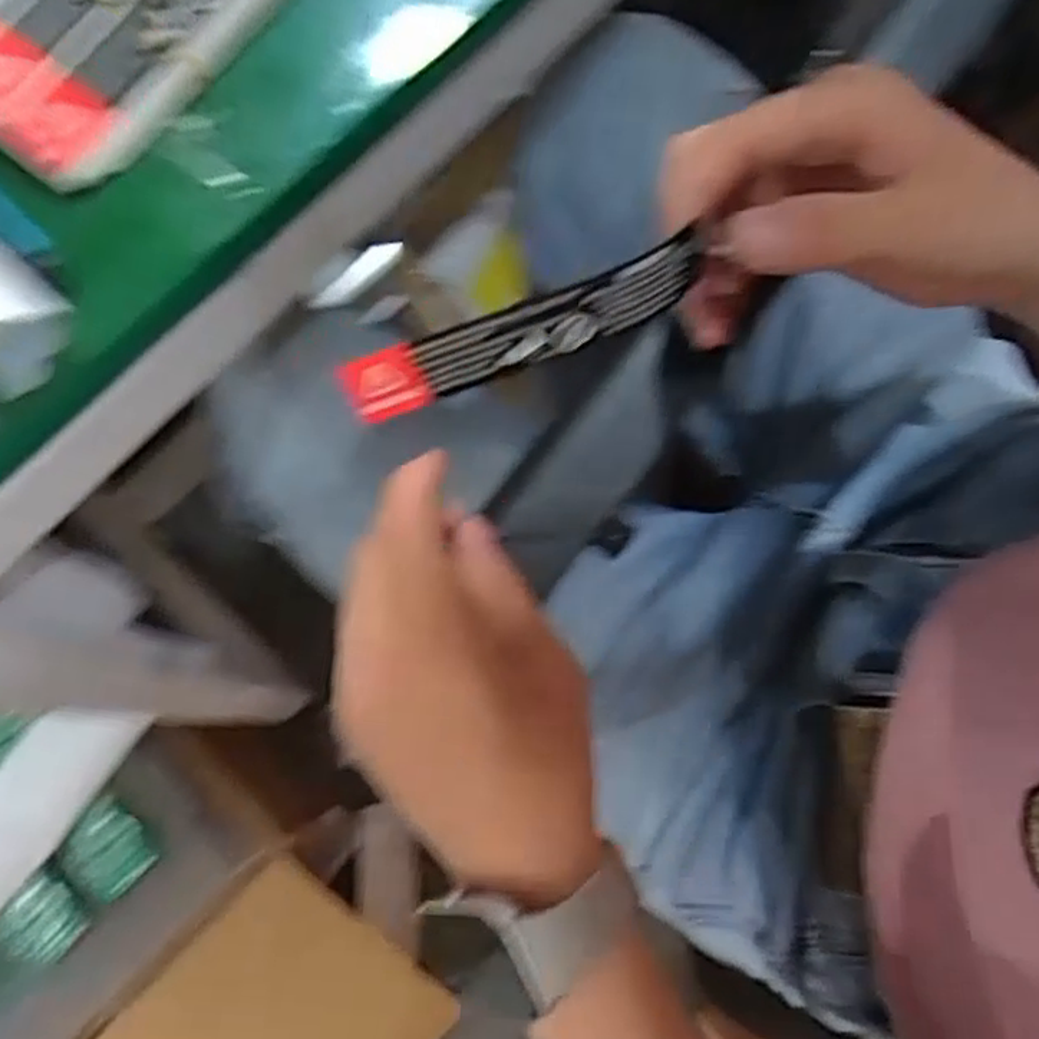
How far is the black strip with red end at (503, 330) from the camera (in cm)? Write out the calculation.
Edge pixels: (344, 396), (704, 253)
Real size ~ 11.7 cm
Apparent size = sqrt((704 - 344)**2 + (396 - 253)**2) = 387 px
Focal length ~ 920 px
Distance from the camera = focal length * real size / apparent size = 920 * 11.7 / 387 = 27.8 cm
